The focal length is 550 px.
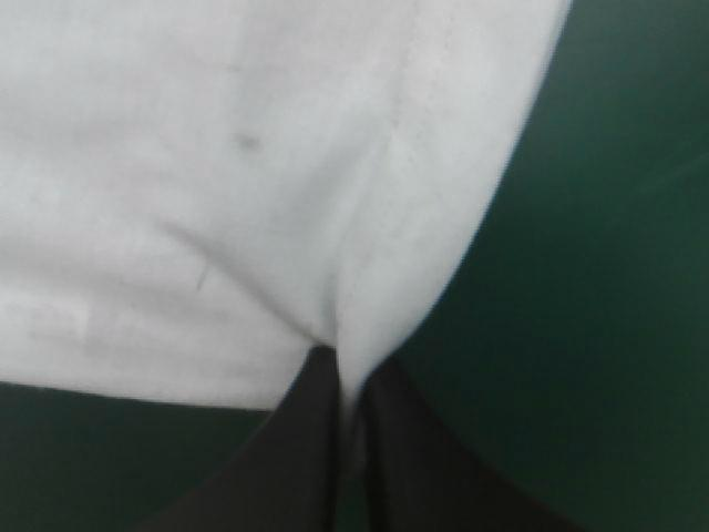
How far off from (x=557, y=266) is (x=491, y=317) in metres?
0.017

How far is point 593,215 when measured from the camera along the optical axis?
102mm

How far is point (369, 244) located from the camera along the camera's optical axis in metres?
0.110

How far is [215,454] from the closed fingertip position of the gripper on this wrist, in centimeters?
4.1

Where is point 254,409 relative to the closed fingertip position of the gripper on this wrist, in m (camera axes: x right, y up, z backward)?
(-0.023, -0.007, -0.005)

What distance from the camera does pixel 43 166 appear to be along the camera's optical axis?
0.105m

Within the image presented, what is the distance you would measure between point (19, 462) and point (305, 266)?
9.0 centimetres

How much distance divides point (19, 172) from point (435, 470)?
92 millimetres

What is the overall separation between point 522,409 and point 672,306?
0.122 feet

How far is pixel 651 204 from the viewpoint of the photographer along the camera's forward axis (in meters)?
0.100

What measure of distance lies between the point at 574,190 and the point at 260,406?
8.1cm

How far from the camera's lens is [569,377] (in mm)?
116

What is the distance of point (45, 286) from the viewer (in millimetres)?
115

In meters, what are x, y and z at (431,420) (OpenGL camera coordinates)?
(0.013, -0.028, -0.085)

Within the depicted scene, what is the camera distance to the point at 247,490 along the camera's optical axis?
66 mm

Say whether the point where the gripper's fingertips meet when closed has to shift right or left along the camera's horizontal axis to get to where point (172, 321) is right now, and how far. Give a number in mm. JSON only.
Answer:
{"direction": "left", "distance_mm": 40}

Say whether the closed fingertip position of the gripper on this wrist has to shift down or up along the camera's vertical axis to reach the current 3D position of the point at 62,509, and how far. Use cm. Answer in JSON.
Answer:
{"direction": "down", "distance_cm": 3.8}

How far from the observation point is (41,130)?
0.103 meters

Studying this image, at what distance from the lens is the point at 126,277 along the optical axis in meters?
0.114

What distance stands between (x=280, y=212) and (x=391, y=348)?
0.036 meters

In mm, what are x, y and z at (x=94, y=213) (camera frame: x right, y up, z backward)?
(-50, 5, -109)

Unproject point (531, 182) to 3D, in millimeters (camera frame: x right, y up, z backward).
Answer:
(33, 10, -100)
